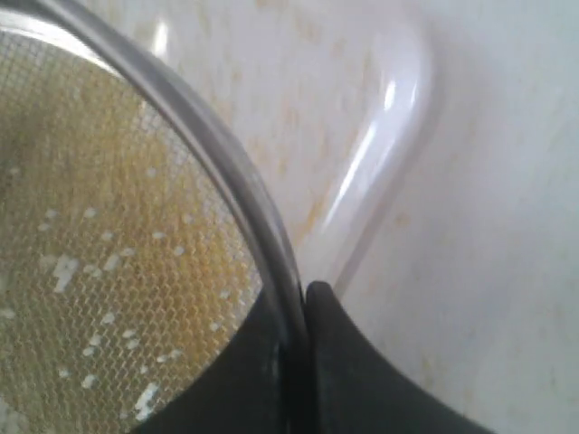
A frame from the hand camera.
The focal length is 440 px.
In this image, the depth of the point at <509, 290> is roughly 175 millimetres.
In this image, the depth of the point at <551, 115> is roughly 163 millimetres.
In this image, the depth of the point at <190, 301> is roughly 137 millimetres.
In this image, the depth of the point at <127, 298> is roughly 139 millimetres.
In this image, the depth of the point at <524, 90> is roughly 162 millimetres.
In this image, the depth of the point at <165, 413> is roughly 65 millimetres.
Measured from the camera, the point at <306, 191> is 175 millimetres away.
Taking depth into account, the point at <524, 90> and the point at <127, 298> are 154 millimetres apart.
